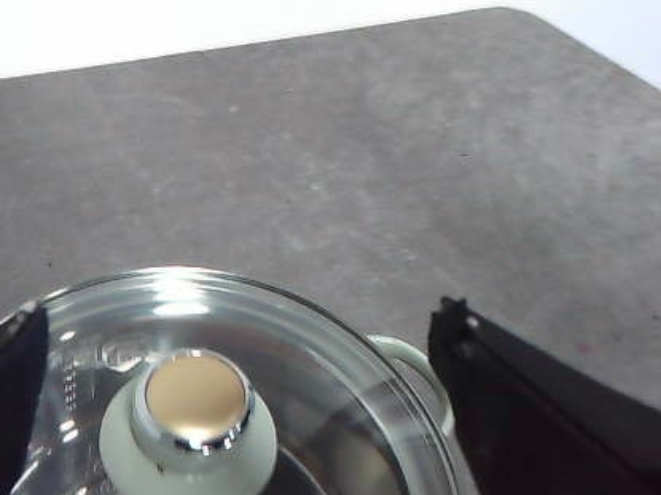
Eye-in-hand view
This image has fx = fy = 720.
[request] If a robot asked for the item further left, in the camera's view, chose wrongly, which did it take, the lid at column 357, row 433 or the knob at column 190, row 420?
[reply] the lid
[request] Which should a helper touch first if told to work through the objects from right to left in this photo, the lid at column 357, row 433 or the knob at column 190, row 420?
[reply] the lid
